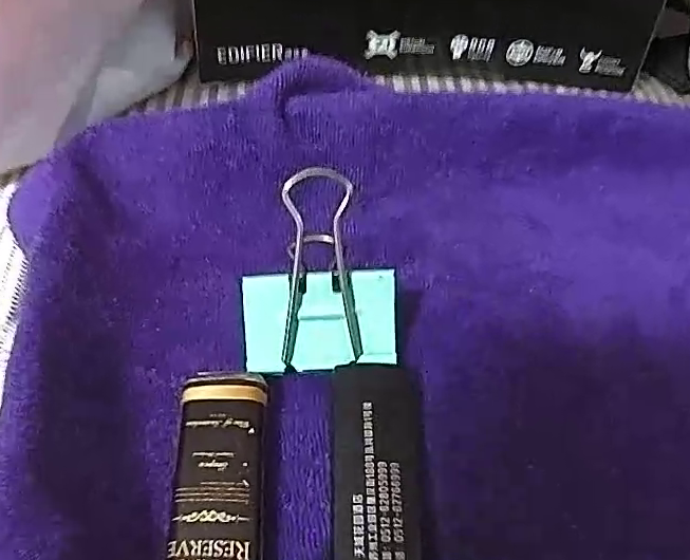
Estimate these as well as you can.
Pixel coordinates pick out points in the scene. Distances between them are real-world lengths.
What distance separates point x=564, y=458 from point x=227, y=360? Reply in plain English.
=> The estimated distance from point x=227, y=360 to point x=564, y=458 is 9.6 centimeters.
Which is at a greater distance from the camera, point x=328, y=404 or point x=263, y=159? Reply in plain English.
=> For point x=328, y=404 versus point x=263, y=159, the deeper object is point x=263, y=159.
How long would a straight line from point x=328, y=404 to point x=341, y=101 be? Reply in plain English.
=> The distance of point x=328, y=404 from point x=341, y=101 is about 10.1 centimeters.
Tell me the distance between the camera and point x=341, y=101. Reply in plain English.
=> From the viewpoint of this photo, point x=341, y=101 is 21.1 centimeters away.
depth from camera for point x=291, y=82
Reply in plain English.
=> In camera coordinates, point x=291, y=82 has a depth of 21.1 centimeters.
